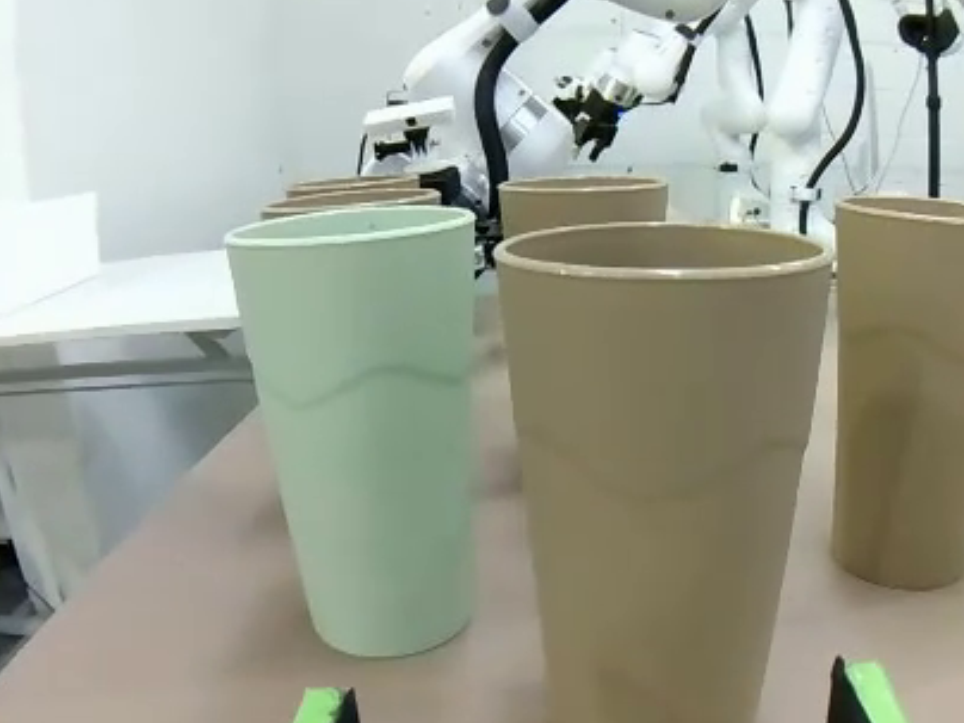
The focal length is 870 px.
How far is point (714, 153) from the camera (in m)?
2.969
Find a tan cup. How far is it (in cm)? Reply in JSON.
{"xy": [664, 342], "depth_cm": 18.5}
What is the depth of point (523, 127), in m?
0.793
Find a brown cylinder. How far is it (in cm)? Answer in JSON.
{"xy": [538, 204], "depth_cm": 40.0}
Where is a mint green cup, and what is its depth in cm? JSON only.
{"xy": [356, 299], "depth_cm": 26.3}
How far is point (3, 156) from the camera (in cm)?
157.1
